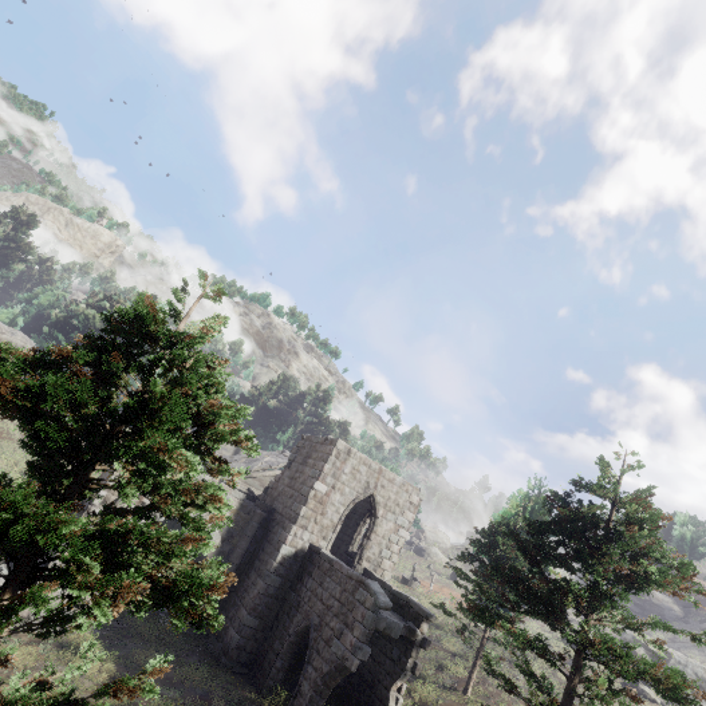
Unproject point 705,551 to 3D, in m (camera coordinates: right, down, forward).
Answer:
(63.66, 36.00, 73.95)

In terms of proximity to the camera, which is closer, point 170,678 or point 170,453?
point 170,453

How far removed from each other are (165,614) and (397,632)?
10846 millimetres

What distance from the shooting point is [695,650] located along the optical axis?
45726 millimetres

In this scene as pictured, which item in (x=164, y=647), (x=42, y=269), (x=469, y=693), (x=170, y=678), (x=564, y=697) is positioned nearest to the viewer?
(x=564, y=697)

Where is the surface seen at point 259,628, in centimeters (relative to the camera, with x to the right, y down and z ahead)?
(-379, 1138, 1789)

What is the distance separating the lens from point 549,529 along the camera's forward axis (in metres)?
13.0

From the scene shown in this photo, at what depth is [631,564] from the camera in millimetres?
12595

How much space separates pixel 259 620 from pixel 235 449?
26.1m

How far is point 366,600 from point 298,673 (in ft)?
23.4

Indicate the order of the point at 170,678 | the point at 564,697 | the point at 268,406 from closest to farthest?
the point at 564,697 < the point at 170,678 < the point at 268,406

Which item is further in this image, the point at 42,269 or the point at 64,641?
the point at 42,269

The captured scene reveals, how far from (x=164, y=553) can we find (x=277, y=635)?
13899 mm

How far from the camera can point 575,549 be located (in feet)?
42.0

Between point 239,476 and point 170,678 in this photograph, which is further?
point 170,678

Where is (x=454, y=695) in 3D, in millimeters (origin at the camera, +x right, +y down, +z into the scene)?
(4662, 15598, 19260)

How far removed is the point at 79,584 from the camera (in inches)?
208

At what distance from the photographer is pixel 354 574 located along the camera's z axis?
51.4ft

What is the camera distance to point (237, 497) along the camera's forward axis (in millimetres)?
20498

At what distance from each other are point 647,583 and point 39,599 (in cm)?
1507

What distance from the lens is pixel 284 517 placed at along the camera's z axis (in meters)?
20.1

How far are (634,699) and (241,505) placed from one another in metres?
16.0

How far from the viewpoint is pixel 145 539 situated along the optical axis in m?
5.87
